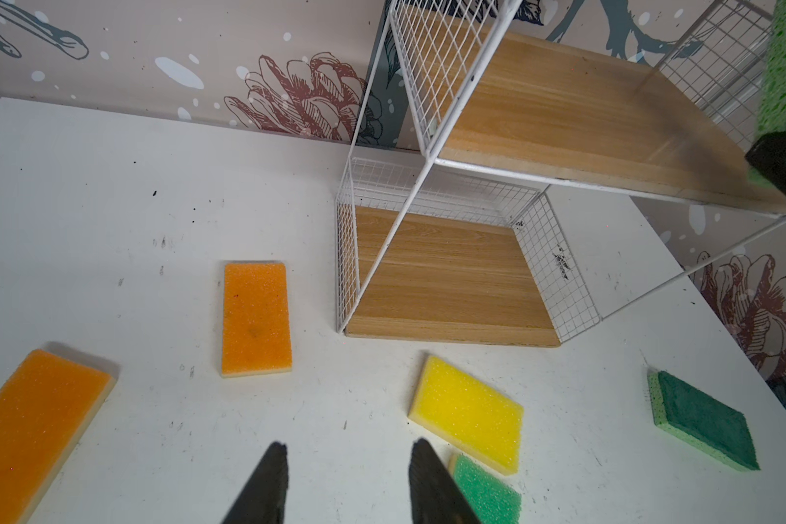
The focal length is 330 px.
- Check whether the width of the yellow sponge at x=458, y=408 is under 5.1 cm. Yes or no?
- No
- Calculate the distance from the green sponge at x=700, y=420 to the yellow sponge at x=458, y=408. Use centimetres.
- 33.5 cm
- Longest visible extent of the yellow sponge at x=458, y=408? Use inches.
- 4.6 in
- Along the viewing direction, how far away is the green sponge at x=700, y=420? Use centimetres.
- 41.5 cm
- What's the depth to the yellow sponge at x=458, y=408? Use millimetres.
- 350 mm
